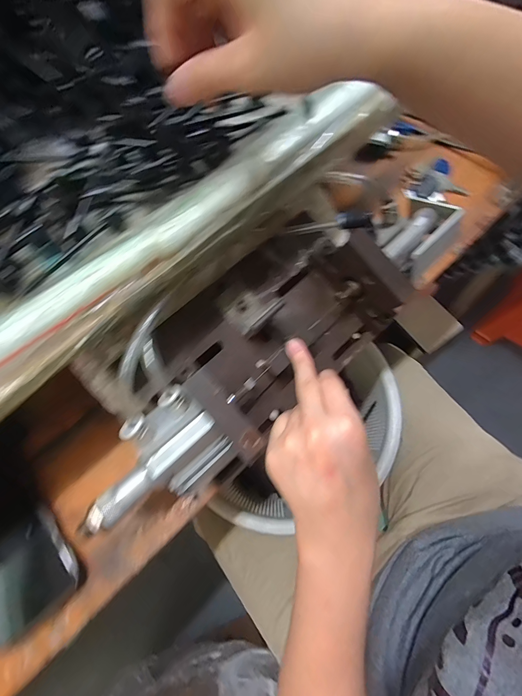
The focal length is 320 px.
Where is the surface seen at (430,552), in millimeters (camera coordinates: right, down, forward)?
(178, 214, 333)

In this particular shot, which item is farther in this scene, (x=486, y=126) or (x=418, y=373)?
(x=418, y=373)

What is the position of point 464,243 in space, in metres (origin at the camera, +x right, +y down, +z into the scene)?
(0.251, -0.129, 0.392)

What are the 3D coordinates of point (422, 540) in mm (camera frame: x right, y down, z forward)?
(177, 210, 348)

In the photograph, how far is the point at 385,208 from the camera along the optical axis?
0.281 m

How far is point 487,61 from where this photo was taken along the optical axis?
0.524 feet

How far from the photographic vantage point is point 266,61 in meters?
0.165

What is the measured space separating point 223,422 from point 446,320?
0.940 metres

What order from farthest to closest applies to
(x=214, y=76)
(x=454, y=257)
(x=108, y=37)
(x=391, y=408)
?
1. (x=391, y=408)
2. (x=454, y=257)
3. (x=108, y=37)
4. (x=214, y=76)

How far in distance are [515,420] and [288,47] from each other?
129.7 centimetres

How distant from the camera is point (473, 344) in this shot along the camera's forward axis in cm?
106.4

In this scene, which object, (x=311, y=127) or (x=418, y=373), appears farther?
(x=418, y=373)

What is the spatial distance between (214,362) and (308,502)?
144 millimetres

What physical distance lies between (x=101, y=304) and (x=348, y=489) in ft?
0.646

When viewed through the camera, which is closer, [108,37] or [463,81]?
[463,81]

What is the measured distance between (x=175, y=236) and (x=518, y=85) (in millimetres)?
207

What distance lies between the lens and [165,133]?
0.251 m

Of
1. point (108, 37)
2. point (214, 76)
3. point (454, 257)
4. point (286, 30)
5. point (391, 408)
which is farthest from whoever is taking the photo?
point (391, 408)

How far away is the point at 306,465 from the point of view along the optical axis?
0.655 feet

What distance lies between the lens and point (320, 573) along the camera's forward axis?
0.201 m

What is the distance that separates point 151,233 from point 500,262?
28.45 inches

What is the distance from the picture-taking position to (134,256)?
0.207 metres

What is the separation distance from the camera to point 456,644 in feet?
0.676
